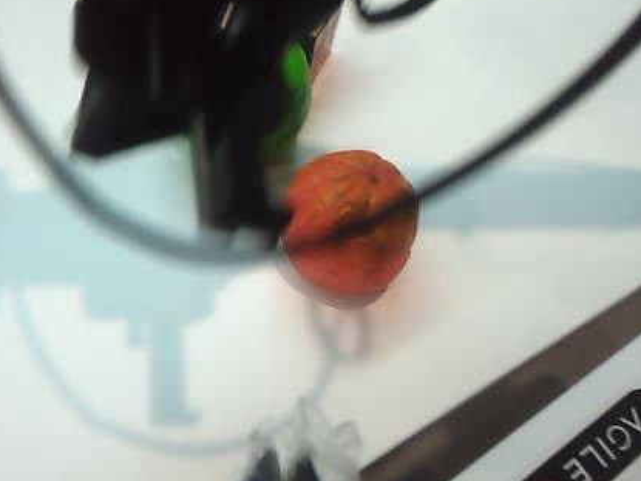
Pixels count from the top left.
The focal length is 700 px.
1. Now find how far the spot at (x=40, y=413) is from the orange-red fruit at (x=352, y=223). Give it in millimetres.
165 millimetres
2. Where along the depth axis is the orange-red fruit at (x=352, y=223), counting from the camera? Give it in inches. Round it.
13 inches
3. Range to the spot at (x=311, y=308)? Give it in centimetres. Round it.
38 centimetres
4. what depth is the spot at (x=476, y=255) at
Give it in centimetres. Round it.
41 centimetres
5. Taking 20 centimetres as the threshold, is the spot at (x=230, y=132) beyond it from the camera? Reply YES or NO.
NO
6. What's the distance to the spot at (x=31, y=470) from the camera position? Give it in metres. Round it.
0.32 metres
